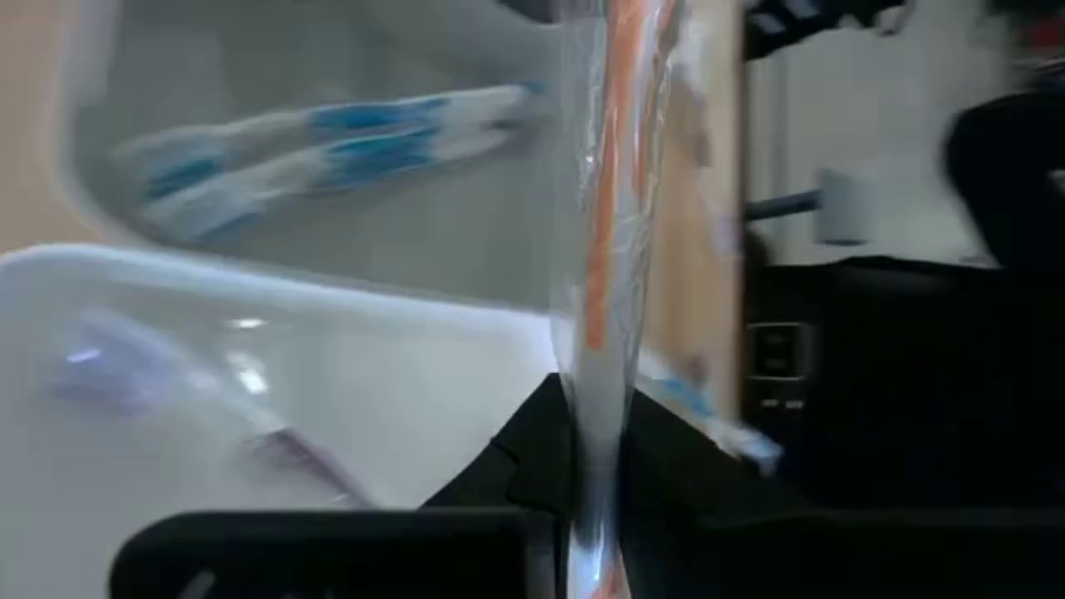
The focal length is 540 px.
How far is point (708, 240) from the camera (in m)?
0.421
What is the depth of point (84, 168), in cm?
18.2
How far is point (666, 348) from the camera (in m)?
0.378
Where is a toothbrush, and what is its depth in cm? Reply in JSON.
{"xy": [175, 157], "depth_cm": 17.7}
